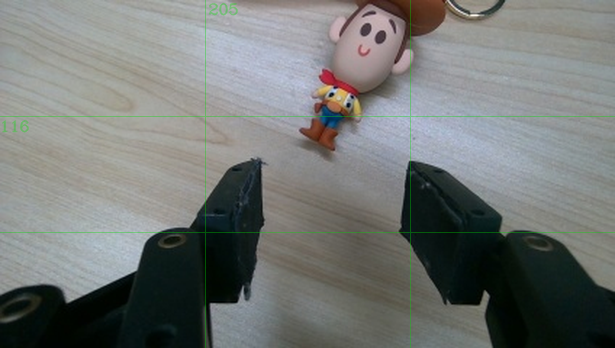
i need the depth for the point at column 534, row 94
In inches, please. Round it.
5 in.
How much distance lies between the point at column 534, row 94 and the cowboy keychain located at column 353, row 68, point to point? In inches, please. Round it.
3 in.
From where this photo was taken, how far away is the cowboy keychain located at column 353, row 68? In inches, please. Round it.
5 in.
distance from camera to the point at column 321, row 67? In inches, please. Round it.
6 in.
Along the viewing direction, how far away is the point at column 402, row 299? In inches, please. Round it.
5 in.
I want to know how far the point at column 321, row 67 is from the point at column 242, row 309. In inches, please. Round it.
4 in.
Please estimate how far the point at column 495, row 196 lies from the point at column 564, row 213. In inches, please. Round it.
1 in.
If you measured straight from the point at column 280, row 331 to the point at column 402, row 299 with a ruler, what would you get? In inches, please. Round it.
2 in.
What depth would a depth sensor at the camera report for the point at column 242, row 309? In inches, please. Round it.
5 in.
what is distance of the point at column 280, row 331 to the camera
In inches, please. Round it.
5 in.
